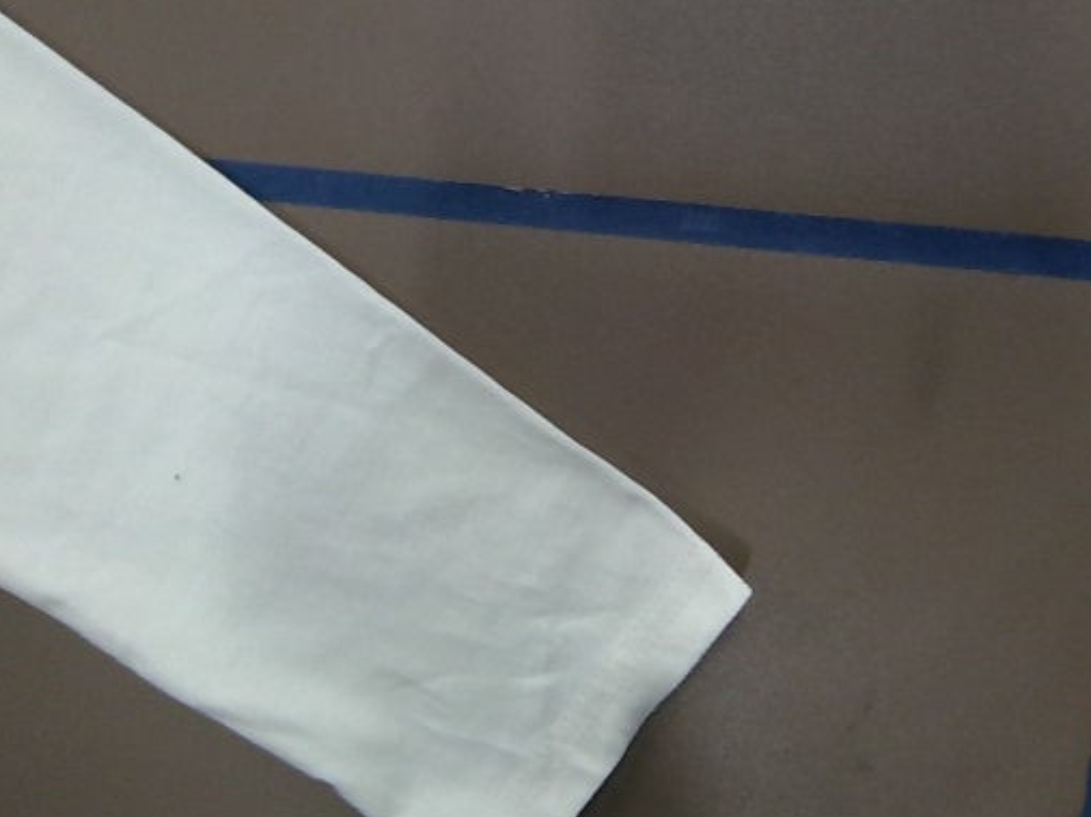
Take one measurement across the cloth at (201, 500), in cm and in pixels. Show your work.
Real size ≈ 12.5 cm
Edge pixels: (95, 644), (363, 284)
Size in pixels = √((363 − 95)² + (644 − 284)²) = 449 px
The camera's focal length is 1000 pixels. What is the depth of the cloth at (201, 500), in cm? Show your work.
Depth = focal length × real size ÷ size in pixels = 1000 × 12.5 ÷ 449 = 27.8 cm
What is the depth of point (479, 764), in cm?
26.7
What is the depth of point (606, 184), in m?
0.259
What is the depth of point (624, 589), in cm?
26.1
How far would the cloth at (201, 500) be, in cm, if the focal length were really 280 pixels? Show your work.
Depth = focal length × real size ÷ size in pixels = 280 × 12.5 ÷ 449 = 7.8 cm
